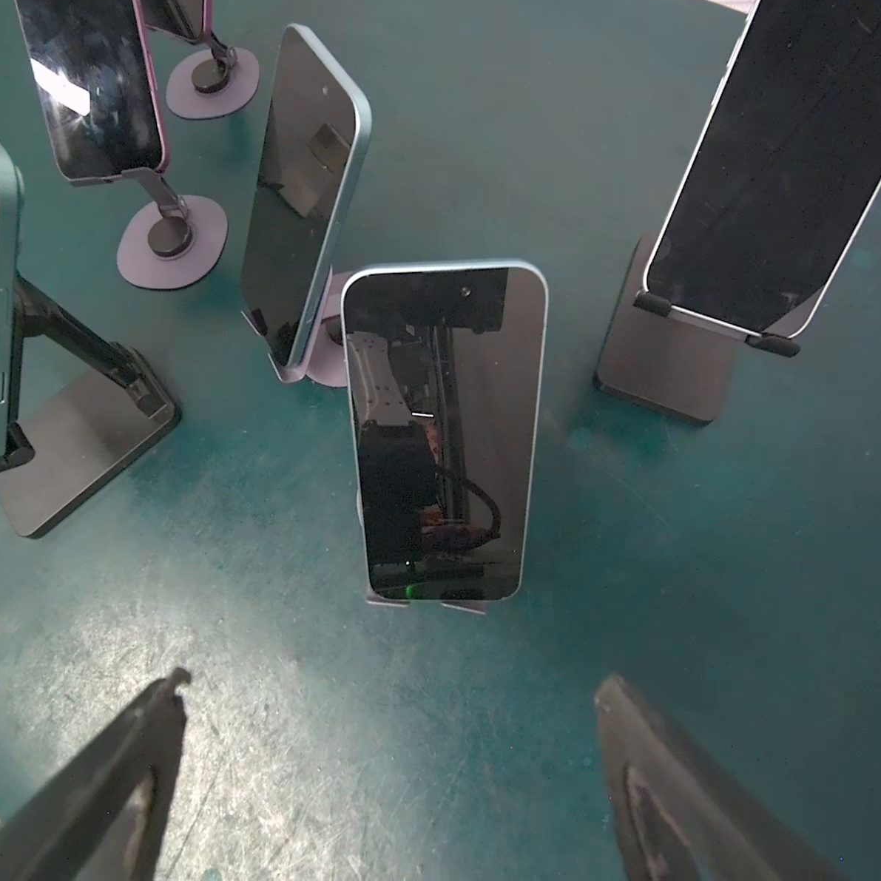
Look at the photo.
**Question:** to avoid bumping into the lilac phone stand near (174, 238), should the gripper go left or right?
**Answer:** Right

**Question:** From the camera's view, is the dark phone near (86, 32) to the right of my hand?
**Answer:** No

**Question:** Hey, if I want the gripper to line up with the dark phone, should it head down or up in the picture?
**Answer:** Up

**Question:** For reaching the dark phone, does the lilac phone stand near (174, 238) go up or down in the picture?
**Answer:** Up

